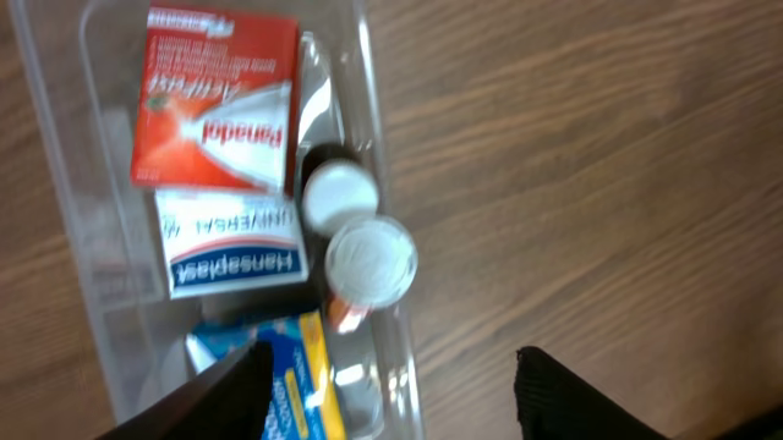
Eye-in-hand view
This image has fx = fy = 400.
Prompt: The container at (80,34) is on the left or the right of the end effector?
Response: Should be left.

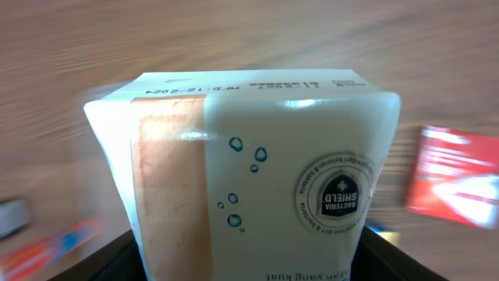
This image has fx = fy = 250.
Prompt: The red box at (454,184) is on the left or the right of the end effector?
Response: Should be right.

